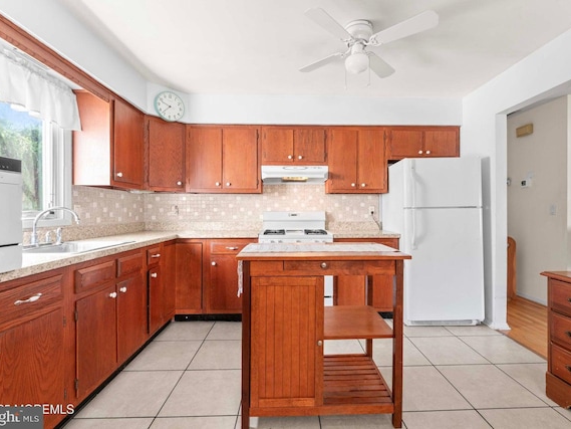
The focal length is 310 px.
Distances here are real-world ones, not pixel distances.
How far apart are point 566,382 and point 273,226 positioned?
284cm

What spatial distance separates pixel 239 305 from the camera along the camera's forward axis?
330cm

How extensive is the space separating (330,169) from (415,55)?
1.43 metres

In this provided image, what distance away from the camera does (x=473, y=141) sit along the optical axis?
340 centimetres

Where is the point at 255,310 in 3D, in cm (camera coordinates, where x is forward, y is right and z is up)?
(162, -16, -50)

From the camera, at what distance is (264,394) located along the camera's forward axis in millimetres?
1624

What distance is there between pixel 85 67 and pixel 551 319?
3.62 meters

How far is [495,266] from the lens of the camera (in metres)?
3.02

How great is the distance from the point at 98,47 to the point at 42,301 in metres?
2.00

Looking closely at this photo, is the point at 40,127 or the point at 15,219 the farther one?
the point at 40,127

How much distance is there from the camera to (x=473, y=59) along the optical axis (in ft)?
8.85

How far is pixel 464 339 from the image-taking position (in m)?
2.79

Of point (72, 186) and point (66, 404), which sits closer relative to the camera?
point (66, 404)

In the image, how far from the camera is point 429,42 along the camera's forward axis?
242cm

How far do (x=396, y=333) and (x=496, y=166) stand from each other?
7.65 feet

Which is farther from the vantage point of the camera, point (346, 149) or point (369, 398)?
point (346, 149)

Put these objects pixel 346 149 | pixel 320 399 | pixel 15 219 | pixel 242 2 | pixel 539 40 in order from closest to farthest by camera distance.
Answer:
pixel 15 219
pixel 320 399
pixel 242 2
pixel 539 40
pixel 346 149

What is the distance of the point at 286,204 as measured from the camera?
385cm

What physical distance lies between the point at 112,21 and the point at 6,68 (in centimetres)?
74

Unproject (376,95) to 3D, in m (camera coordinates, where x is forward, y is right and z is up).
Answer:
(3.56, 1.07, 1.38)

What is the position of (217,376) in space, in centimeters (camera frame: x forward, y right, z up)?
(223, -49, -116)

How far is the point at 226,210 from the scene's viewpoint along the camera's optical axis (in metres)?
3.86

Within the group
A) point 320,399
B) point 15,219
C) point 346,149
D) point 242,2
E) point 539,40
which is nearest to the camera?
point 15,219
